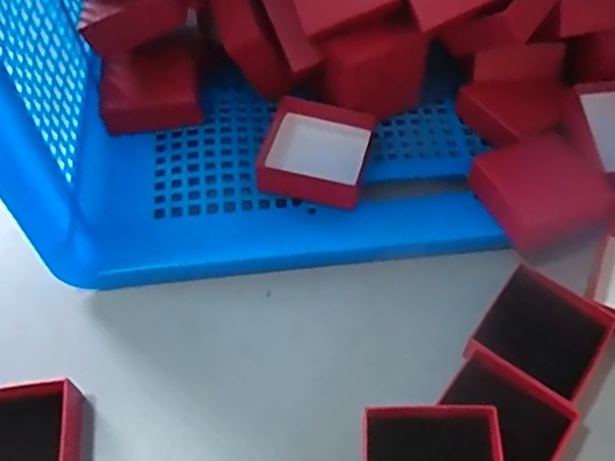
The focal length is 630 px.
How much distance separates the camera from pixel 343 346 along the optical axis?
551 millimetres

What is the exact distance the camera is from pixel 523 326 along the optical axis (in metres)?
0.50

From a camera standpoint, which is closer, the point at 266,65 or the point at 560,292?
the point at 560,292

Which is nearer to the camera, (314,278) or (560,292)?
(560,292)

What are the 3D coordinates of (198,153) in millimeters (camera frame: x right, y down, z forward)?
(-97, -70, 585)

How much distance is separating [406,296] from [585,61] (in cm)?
27.7

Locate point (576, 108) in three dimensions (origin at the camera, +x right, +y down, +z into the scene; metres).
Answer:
(0.240, -0.109, 0.545)

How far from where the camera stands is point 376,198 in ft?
1.81

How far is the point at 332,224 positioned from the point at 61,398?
24.7 cm

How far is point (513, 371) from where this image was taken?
1.498 feet

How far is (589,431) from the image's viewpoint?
46.0 cm

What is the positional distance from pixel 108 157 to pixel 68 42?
10.1cm

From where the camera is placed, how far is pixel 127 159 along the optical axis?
58.4cm

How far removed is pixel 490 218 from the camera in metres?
0.54

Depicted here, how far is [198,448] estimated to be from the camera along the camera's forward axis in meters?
0.54

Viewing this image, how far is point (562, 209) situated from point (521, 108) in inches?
4.64

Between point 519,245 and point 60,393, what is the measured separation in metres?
0.38

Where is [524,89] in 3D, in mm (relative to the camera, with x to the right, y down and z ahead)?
(209, -135, 591)

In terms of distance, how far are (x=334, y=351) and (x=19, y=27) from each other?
344 mm

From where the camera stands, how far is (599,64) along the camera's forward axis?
559mm
